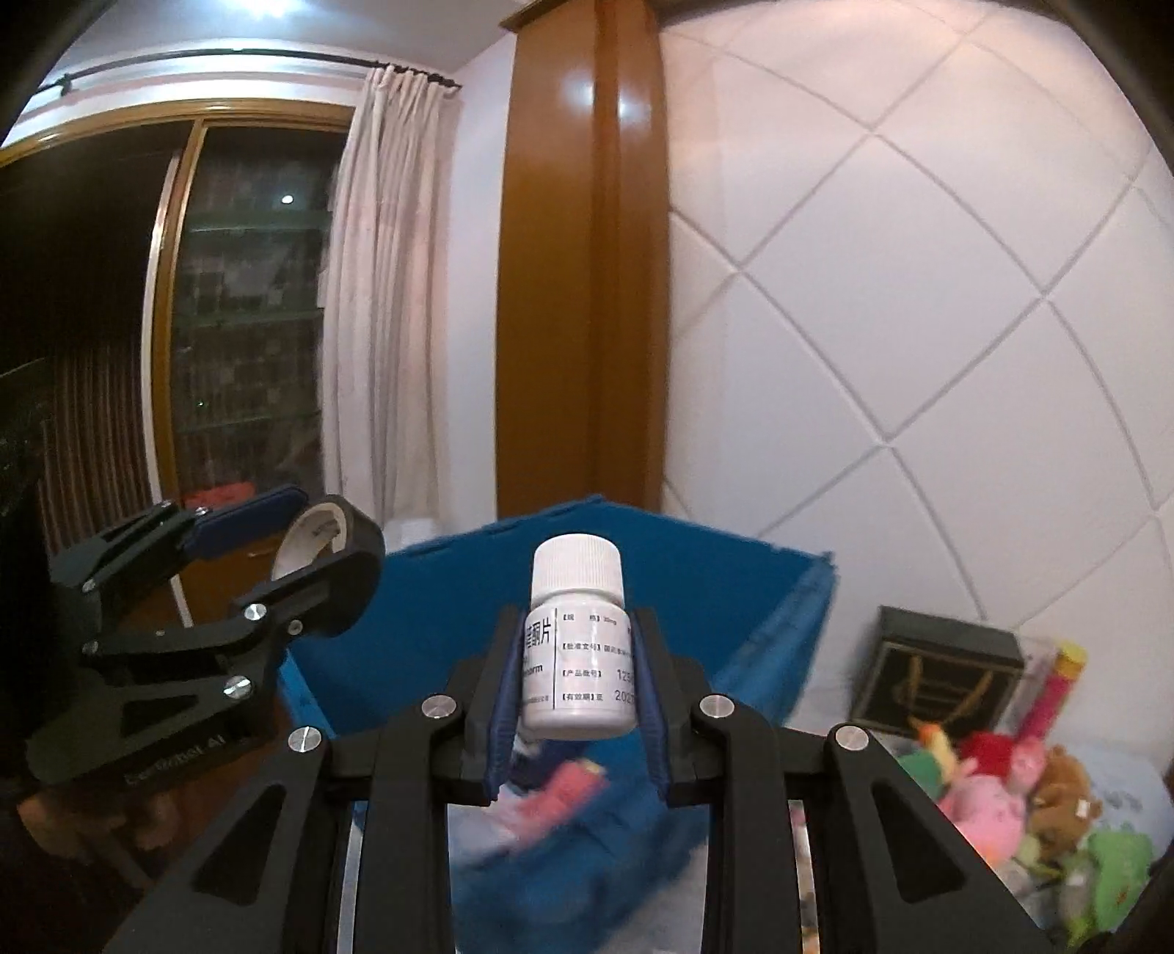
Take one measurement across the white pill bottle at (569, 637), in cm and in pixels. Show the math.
Real span ≈ 2.7 cm
Edges: (523, 639), (631, 635)
Span in pixels = √((631 - 523)² + (639 - 635)²) = 108 px
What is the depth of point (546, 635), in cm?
10.4
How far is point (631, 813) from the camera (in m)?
0.200
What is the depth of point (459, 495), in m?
1.585
